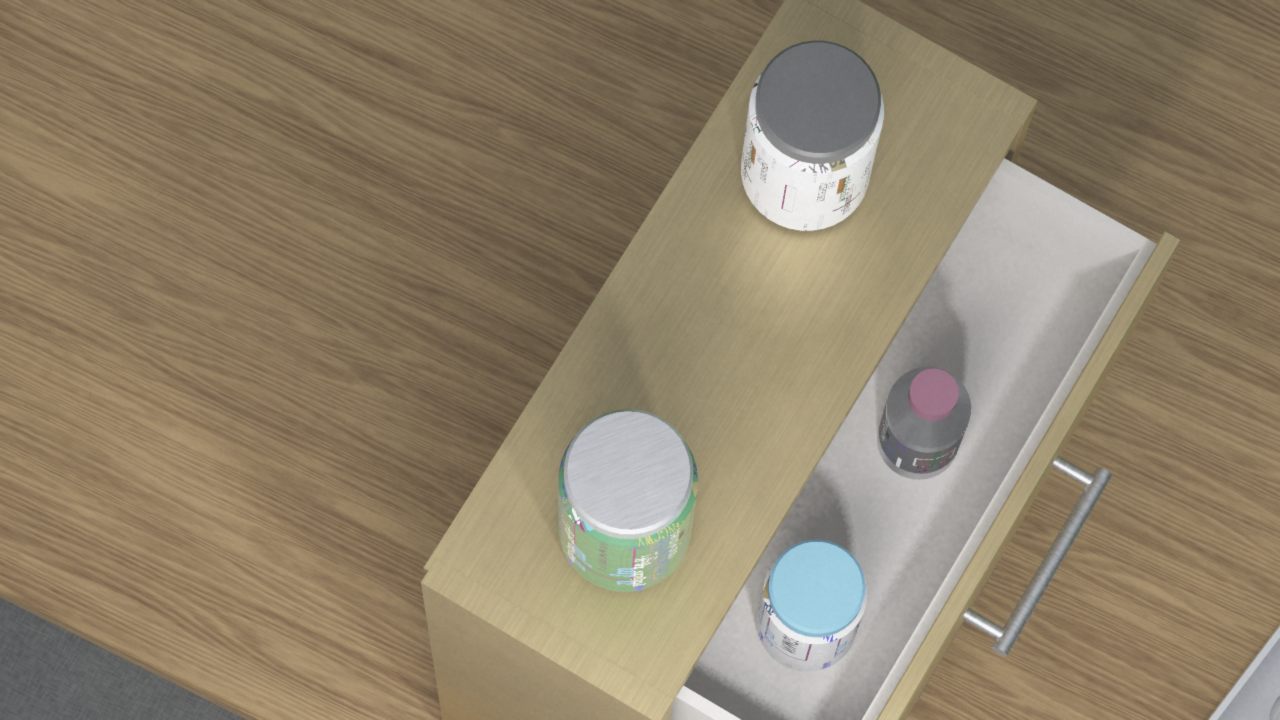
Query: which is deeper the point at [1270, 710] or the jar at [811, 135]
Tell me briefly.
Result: Probably the point at [1270, 710].
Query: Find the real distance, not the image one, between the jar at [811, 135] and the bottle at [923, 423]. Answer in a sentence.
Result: They're about 0.23m apart.
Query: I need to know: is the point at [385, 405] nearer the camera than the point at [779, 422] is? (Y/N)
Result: N.
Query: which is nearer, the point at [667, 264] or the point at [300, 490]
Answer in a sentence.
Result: The point at [667, 264] is closer to the camera.
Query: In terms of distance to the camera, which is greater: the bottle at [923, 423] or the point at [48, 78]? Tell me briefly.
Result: The point at [48, 78], by depth.
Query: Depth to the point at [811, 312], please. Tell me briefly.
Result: Maybe 2.23m.
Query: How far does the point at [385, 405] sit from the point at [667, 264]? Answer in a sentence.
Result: That's roughly 0.49m.
